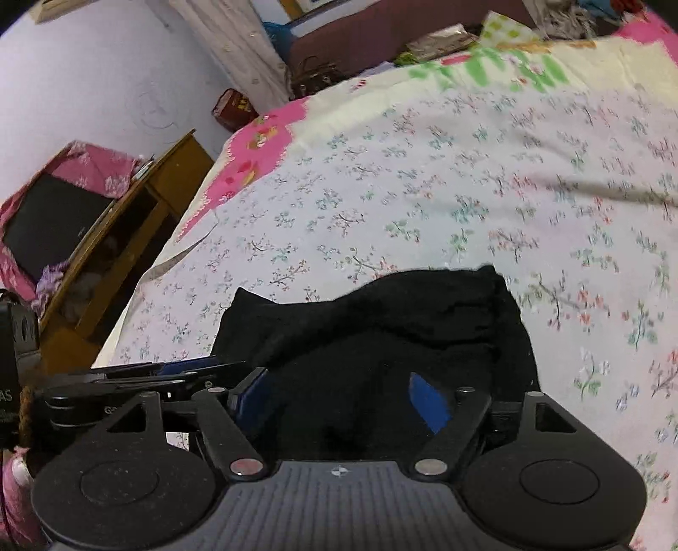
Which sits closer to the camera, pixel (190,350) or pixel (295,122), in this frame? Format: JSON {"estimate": "pixel (190,350)"}
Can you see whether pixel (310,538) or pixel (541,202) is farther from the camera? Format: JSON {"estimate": "pixel (541,202)"}
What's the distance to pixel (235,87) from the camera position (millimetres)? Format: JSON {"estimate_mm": 1800}
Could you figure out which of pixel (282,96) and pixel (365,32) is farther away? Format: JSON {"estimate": "pixel (282,96)"}
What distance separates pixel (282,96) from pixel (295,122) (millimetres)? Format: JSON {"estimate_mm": 1292}
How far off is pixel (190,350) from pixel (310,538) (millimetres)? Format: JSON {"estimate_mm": 445}
